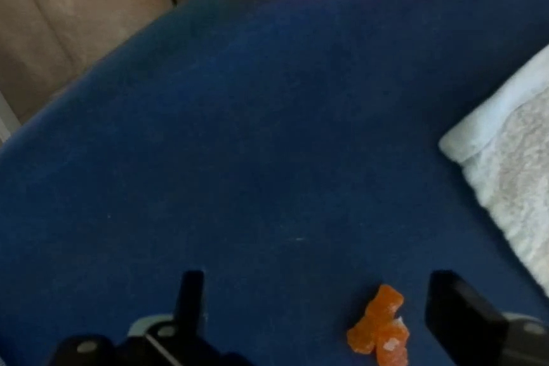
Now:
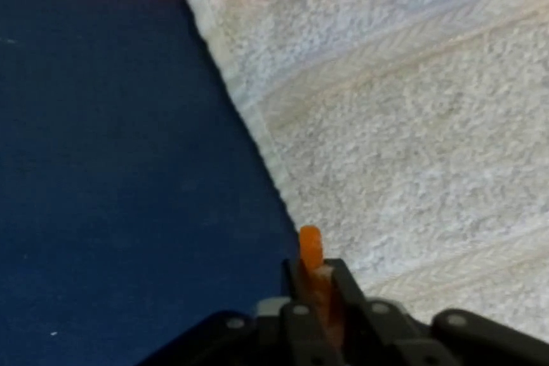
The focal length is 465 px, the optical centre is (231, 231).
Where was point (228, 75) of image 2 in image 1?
[512, 234]
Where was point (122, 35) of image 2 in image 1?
[401, 216]
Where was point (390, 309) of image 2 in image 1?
on the gripper
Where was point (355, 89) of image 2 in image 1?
out of view
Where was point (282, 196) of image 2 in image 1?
out of view
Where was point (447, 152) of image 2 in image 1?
out of view
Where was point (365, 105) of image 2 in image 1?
out of view
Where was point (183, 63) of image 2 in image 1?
[461, 229]
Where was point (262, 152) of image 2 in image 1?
[548, 291]
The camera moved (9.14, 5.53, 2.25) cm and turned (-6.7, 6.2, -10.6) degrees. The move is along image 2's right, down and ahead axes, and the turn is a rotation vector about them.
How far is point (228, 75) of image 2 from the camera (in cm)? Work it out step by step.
Same point in image 1: (512, 234)
Lens distortion: small
With the camera's turn undone = (512, 234) rotated by (6.7, -6.2, 10.6) degrees = (447, 225)
Parallax in x = 447 − 228 = 219 px
Pixels from centre = 447 − 231 = 216 px
Depth = (focal length × move right − pixels from centre × move ahead) ÷ parallax = (465 × 9.14 − 216 × 2.25) ÷ 219 = (4250.1 − 486) ÷ 219 = 3764.1 ÷ 219 = 17.2 cm
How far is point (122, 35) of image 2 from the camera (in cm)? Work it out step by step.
Same point in image 1: (401, 216)
Lens distortion: small
With the camera's turn undone = (401, 216) rotated by (6.7, -6.2, 10.6) degrees = (352, 189)
Parallax in x = 352 − 122 = 230 px
Pixels from centre = 352 − 231 = 121 px
Depth = (focal length × move right − pixels from centre × move ahead) ÷ parallax = (465 × 9.14 − 121 × 2.25) ÷ 230 = (4250.1 − 272.25) ÷ 230 = 3977.85 ÷ 230 = 17.3 cm
